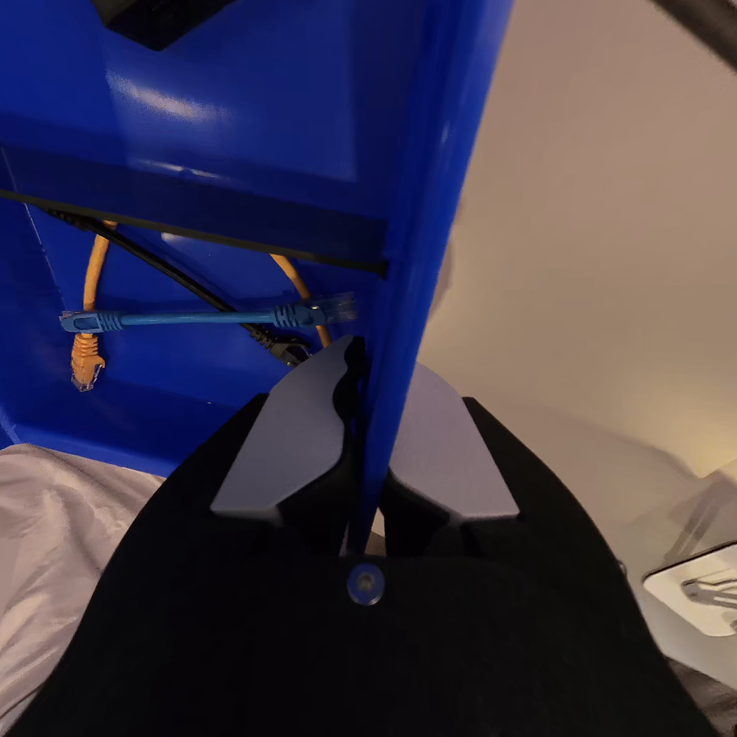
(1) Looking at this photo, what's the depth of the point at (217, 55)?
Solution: 11.0 cm.
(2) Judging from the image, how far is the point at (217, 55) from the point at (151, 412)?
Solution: 18.1 cm.
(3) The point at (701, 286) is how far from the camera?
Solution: 27.2 cm.
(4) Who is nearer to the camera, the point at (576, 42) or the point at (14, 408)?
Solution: The point at (14, 408).
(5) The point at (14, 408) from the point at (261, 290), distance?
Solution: 15.6 cm.
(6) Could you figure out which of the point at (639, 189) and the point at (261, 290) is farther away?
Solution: The point at (639, 189).
